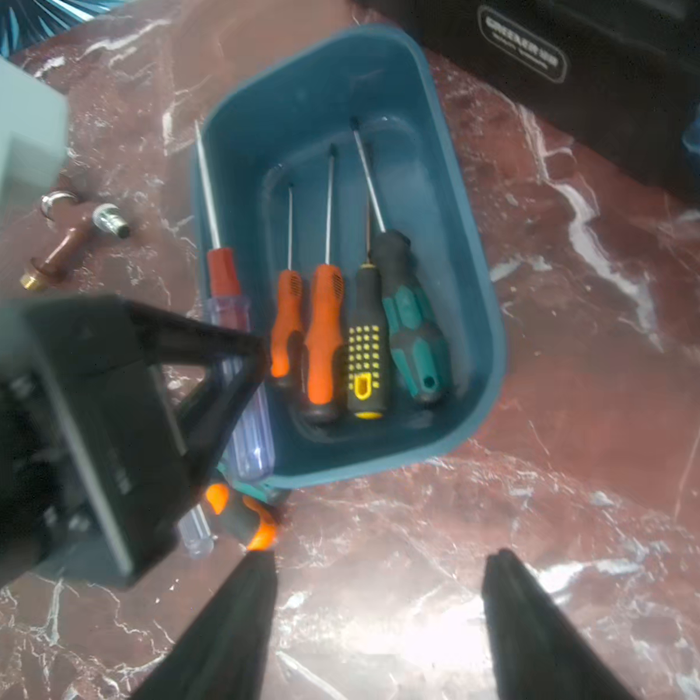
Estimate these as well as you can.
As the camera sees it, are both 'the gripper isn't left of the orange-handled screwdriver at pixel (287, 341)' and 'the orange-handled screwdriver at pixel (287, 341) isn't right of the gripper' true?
yes
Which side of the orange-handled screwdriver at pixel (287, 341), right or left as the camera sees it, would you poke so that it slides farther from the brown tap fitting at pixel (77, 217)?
left
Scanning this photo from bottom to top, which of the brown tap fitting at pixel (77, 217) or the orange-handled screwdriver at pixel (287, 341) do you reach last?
the brown tap fitting
